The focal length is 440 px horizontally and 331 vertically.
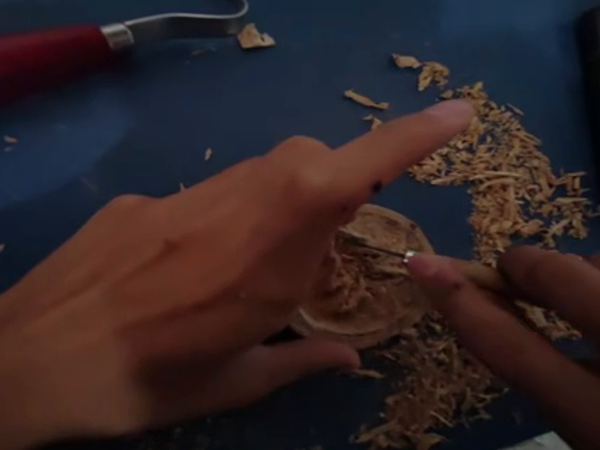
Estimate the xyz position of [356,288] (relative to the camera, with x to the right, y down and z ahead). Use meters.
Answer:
(0.023, 0.035, 0.192)

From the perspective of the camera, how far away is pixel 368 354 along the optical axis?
212mm

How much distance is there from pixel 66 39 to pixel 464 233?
20.7 cm

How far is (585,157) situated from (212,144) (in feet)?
0.704

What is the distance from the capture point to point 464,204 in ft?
0.748

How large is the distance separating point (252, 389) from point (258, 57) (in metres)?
0.170

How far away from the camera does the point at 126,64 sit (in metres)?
0.159

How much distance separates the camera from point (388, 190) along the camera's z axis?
0.208 metres

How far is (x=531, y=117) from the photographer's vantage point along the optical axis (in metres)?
0.244

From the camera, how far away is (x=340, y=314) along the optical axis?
0.197m

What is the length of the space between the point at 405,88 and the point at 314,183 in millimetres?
145

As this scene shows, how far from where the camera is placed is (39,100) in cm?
15.0

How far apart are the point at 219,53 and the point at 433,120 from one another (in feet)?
0.384

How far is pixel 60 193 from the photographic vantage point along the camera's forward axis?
0.511ft

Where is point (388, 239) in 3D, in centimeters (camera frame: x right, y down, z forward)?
(3.7, 0.7, 19.3)

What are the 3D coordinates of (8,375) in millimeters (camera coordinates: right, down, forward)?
(-74, 50, 110)

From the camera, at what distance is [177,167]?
0.172 meters
